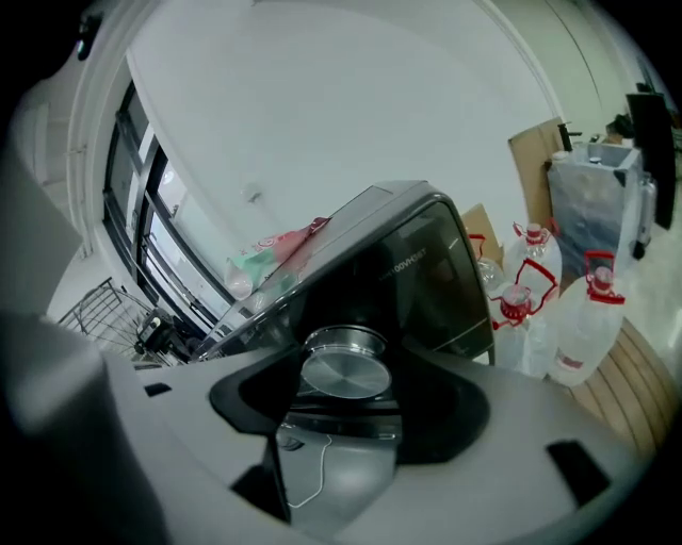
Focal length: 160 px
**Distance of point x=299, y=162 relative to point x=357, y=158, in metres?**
Straight line: 0.281 m.

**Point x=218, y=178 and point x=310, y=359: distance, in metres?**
Looks like 1.165 m.

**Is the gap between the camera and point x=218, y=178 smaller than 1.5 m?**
Yes

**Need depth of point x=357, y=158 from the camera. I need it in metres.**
Looks like 0.654 m.

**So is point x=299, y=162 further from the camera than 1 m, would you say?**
No

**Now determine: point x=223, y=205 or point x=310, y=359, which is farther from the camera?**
Looks like point x=223, y=205.

